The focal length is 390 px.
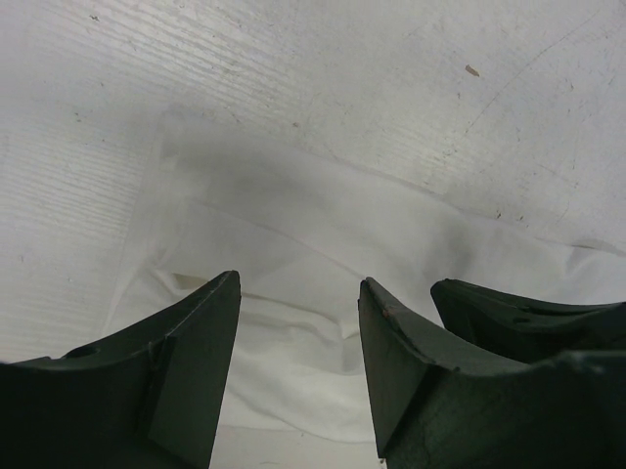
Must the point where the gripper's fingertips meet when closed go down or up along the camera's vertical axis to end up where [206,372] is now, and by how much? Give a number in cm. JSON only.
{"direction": "down", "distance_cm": 2.1}

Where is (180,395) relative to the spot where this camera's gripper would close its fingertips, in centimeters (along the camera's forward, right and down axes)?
(-6.2, -2.5, 1.9)

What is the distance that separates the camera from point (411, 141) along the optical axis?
25.3 centimetres

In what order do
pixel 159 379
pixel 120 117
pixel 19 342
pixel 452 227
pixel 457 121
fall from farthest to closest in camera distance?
pixel 452 227 → pixel 457 121 → pixel 19 342 → pixel 120 117 → pixel 159 379

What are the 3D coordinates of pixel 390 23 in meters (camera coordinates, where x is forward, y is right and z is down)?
(0.222, 0.046, -0.125)

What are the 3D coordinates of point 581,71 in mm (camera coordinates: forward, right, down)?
(276, 196, -121)

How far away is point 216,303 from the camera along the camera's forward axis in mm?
118

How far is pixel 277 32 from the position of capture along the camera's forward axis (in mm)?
205

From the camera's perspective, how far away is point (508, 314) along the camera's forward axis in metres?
0.202

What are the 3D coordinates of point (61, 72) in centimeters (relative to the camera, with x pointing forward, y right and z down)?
(18.1, -11.9, -7.9)

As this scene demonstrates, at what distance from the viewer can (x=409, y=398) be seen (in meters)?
0.072

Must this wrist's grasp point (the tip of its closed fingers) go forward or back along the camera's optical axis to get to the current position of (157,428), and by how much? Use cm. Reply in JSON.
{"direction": "back", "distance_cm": 7.4}

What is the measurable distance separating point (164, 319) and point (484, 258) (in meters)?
0.277

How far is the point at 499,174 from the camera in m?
0.285

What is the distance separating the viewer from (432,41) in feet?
0.765

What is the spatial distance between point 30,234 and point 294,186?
0.147 meters

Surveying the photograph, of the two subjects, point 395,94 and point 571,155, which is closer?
point 395,94

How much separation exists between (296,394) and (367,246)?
0.130 meters

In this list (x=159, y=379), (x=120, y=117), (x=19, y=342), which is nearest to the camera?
(x=159, y=379)

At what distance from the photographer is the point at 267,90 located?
0.701ft

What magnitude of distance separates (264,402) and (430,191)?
0.199 m

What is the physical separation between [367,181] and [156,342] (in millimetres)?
196

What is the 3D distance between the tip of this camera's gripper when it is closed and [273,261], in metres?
0.106

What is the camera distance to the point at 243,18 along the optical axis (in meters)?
0.197

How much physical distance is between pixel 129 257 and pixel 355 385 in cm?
20.3

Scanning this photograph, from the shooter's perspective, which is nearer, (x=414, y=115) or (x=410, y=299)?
(x=414, y=115)

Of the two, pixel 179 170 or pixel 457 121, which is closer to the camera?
pixel 179 170
